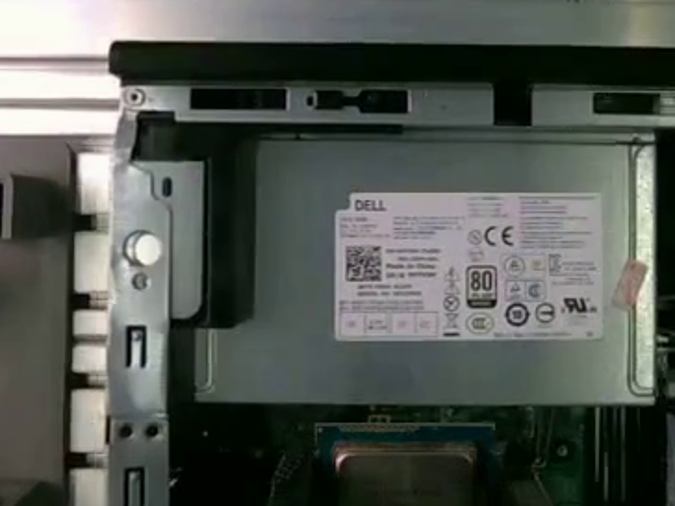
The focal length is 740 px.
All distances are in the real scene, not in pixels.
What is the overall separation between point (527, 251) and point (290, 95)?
0.081 meters

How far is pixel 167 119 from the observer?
0.204 meters

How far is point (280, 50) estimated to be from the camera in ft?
0.647

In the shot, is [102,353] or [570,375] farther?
[102,353]

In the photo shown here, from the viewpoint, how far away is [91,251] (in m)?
0.375

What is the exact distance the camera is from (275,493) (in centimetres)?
14.0

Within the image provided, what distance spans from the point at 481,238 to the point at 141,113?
0.102m

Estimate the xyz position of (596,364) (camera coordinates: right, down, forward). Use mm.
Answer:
(75, 32, 214)

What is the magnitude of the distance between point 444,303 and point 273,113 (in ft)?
0.238

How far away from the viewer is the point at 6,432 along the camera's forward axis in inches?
14.74

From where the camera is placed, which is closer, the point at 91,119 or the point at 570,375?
the point at 570,375

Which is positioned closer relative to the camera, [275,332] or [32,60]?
[275,332]

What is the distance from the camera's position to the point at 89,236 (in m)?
0.375

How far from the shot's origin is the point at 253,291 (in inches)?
8.42

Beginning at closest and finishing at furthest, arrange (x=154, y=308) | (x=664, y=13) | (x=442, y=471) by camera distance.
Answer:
(x=442, y=471) → (x=154, y=308) → (x=664, y=13)

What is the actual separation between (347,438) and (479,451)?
2.7cm

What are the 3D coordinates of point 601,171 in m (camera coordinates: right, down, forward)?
(0.077, -0.024, 0.210)

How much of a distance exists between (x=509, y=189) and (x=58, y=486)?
0.931ft

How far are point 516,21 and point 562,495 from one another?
236 mm

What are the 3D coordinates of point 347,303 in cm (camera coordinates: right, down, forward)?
(0.3, 1.4, 21.4)

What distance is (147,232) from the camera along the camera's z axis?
202 millimetres

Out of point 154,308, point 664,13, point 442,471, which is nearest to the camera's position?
point 442,471

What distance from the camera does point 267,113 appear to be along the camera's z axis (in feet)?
0.663
